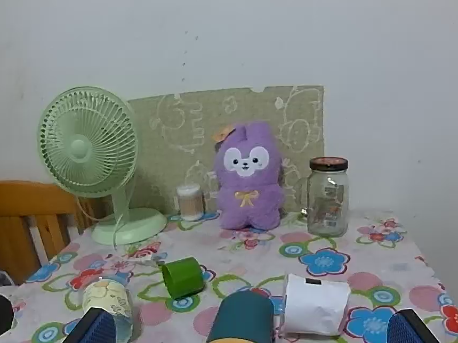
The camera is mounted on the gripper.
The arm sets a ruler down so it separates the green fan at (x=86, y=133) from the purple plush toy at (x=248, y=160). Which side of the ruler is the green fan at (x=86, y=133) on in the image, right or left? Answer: left
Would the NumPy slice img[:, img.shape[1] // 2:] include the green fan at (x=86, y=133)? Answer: no
